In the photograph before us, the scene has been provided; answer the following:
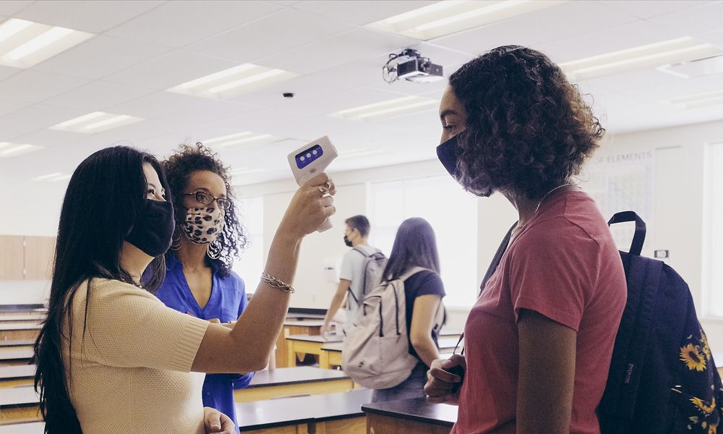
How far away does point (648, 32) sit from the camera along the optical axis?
4.58 metres

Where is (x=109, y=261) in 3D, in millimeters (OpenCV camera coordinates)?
(-484, 85, 1391)

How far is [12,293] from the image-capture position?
12086 millimetres

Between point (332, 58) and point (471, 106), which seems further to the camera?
point (332, 58)

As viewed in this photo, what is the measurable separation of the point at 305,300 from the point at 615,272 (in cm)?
1064

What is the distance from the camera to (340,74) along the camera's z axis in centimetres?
559

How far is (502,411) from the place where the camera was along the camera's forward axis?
1156 millimetres

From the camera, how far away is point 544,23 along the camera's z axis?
4.39 metres

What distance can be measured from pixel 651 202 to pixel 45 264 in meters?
9.45

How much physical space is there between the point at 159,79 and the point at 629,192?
16.3 ft

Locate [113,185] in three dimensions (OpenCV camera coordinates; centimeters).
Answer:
(-48, -6, 140)

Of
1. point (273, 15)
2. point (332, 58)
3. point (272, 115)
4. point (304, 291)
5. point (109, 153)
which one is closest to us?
point (109, 153)

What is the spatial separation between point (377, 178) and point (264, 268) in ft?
30.7

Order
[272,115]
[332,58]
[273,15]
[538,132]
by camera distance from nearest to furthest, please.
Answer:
[538,132]
[273,15]
[332,58]
[272,115]

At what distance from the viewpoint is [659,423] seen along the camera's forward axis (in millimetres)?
1133

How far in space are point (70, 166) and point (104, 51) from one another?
586cm

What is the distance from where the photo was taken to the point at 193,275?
2125 millimetres

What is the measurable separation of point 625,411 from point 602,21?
3720 mm

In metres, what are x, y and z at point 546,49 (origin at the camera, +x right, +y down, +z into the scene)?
(1.27, -1.14, 4.95)

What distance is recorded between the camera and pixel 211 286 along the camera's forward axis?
2.13 meters

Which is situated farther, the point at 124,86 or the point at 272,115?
the point at 272,115

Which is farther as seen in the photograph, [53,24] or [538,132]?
[53,24]

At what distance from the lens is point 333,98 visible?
21.0ft
